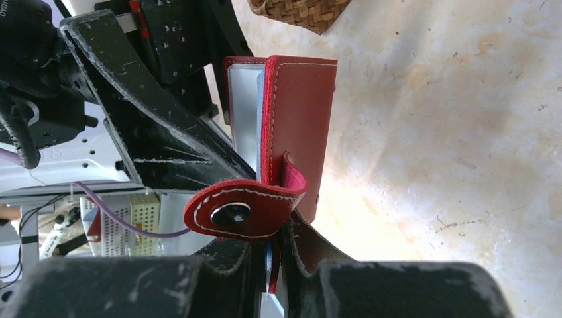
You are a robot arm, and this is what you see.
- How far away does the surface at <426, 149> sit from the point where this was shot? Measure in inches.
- 8.3 inches
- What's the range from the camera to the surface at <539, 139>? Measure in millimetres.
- 158 millimetres
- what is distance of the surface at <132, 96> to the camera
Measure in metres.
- 0.136 metres
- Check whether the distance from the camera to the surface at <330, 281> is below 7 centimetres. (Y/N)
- Y
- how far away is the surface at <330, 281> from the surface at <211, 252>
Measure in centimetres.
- 5.3 centimetres
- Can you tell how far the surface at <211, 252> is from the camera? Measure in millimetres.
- 78 millimetres
